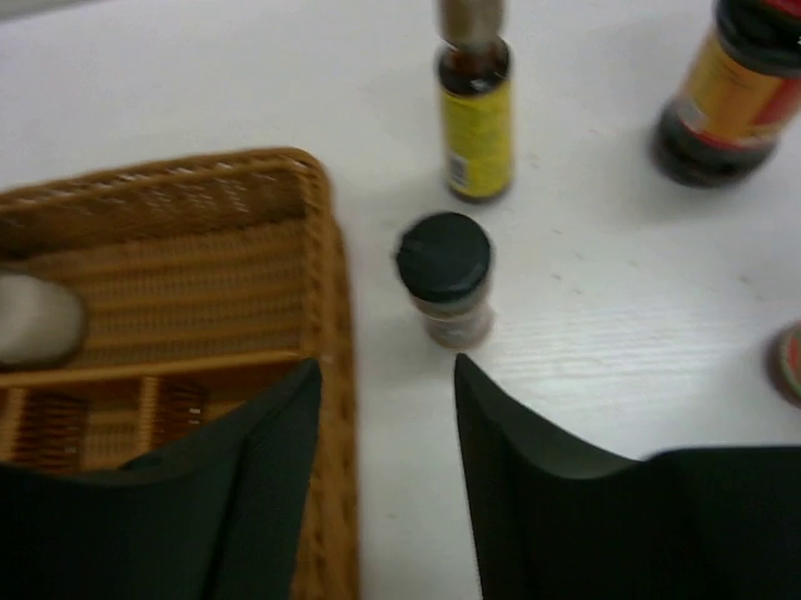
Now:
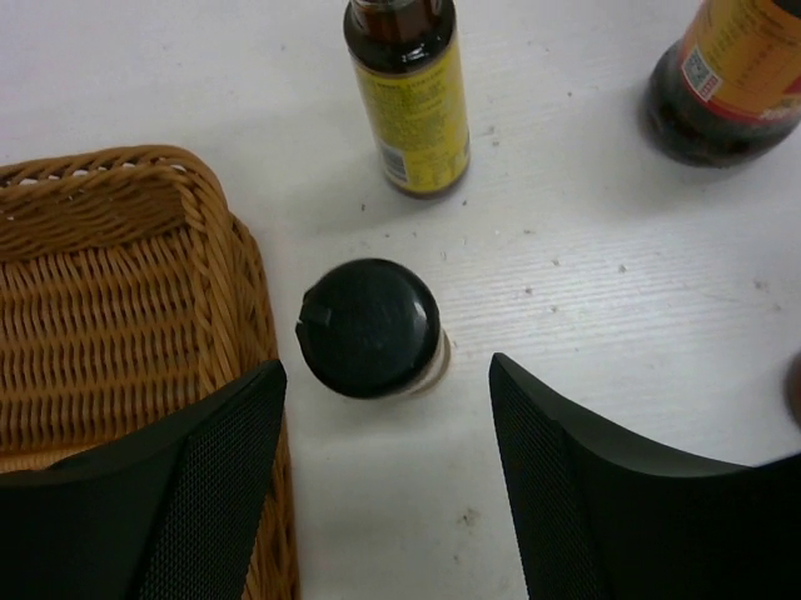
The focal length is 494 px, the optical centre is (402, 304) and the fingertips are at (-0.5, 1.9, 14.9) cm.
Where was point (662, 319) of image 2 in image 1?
[665, 303]
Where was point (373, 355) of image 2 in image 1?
[447, 273]
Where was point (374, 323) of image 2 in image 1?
[449, 253]
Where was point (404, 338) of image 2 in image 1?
[470, 262]
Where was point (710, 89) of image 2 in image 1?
[697, 123]
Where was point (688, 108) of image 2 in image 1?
[684, 139]
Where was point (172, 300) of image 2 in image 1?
[277, 270]
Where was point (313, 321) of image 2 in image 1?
[407, 250]
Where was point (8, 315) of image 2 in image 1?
[148, 278]
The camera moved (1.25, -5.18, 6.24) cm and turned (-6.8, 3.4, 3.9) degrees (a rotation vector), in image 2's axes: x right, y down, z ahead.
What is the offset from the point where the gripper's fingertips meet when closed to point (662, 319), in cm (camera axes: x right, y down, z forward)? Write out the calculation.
Same point in image 1: (665, 303)
Lens distortion: small
Corrected for the turn = (665, 303) rotated by (6.8, -3.4, -3.9) degrees = (628, 228)
Shift in y = 228 - 319 = -91 px
Pixels from centre = 228 - 304 = -76 px
Depth = (focal length · move down - pixels from centre · move ahead) / shift = (494 · (-5.18) - (-76) · 6.24) / (-91) = (-2558.92 - (-474.24)) / (-91) = -2084.68 / (-91) = 22.9 cm
Right of the camera = (x - centre x) · depth / focal length = (662 - 402) · 22.9 / 494 = 12.1 cm
Down from the camera = (y - centre y) · depth / focal length = (319 - 304) · 22.9 / 494 = 0.7 cm
From the fingertips = (right, down, depth) - fingertips = (12.1, 0.7, 22.9) - (-0.5, 1.9, 14.9) = (12.6, -1.2, 8.0) cm
Between the fingers? no
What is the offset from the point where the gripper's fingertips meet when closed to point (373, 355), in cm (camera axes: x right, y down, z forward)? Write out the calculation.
Same point in image 1: (447, 273)
Lens distortion: small
Corrected for the turn = (447, 273) rotated by (6.8, -3.4, -3.9) degrees = (414, 212)
Shift in y = 212 - 355 = -143 px
Pixels from centre = 212 - 304 = -92 px
Depth = (focal length · move down - pixels from centre · move ahead) / shift = (494 · (-5.18) - (-92) · 6.24) / (-143) = (-2558.92 - (-574.08)) / (-143) = -1984.84 / (-143) = 13.9 cm
Right of the camera = (x - centre x) · depth / focal length = (373 - 402) · 13.9 / 494 = -0.8 cm
Down from the camera = (y - centre y) · depth / focal length = (355 - 304) · 13.9 / 494 = 1.4 cm
From the fingertips = (right, down, depth) - fingertips = (-0.8, 1.4, 13.9) - (-0.5, 1.9, 14.9) = (-0.3, -0.5, -1.0) cm
Between the fingers? maybe
